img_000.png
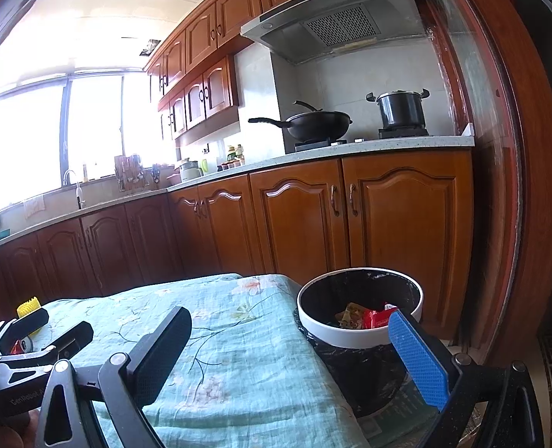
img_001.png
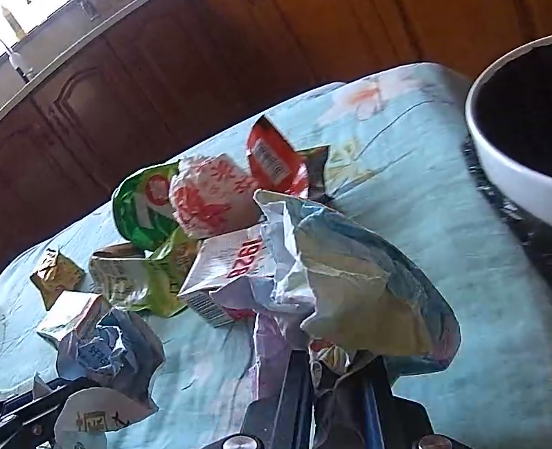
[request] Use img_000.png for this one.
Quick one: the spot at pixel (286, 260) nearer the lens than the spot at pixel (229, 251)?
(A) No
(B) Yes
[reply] B
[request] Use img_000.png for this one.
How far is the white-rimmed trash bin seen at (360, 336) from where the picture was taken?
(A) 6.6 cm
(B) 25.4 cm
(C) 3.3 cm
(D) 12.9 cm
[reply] B
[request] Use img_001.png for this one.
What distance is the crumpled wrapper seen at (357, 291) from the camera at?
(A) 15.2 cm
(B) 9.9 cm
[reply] B
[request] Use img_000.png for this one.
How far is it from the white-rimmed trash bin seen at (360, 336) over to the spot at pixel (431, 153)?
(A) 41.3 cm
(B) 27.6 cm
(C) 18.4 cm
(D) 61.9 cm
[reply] D
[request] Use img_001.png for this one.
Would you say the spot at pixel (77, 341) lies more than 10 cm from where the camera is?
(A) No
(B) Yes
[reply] B
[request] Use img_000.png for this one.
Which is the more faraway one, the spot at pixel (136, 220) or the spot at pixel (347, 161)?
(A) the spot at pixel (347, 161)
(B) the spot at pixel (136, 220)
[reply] B
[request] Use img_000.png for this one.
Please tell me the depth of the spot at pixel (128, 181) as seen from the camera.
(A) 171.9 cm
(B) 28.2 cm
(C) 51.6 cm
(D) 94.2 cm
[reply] A
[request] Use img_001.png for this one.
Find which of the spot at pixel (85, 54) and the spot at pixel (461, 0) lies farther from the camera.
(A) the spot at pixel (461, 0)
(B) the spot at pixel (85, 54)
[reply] B
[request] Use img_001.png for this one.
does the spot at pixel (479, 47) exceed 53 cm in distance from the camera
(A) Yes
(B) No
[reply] A
